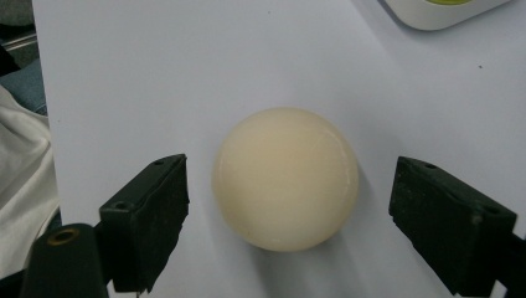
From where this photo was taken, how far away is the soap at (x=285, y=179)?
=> 112mm
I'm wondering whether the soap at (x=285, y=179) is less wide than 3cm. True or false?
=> False
